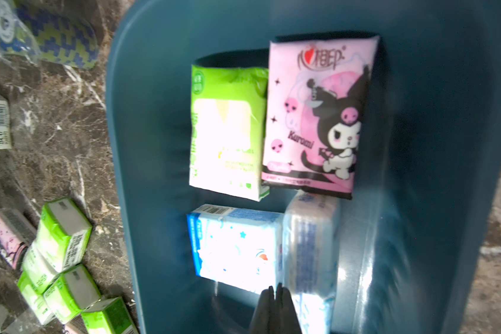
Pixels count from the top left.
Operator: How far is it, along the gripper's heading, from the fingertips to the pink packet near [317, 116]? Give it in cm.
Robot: 3.9
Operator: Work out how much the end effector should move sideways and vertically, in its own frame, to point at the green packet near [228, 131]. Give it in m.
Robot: left: 0.027, up: 0.060
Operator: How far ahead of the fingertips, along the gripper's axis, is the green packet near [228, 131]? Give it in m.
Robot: 0.054
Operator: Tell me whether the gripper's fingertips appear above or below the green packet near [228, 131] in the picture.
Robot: Below
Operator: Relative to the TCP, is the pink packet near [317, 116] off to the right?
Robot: Yep
